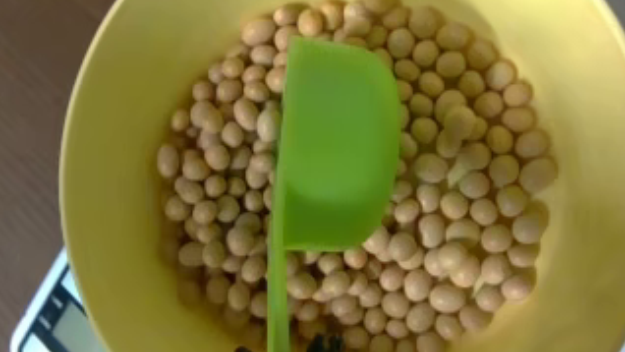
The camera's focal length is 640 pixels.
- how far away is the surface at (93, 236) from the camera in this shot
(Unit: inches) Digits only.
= 5.6
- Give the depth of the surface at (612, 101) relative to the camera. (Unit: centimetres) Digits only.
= 11.5
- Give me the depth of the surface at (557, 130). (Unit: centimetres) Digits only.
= 14.6
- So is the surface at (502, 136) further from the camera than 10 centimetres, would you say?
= Yes
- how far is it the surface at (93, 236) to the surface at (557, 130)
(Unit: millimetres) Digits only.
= 107
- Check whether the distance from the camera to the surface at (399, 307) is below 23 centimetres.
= Yes
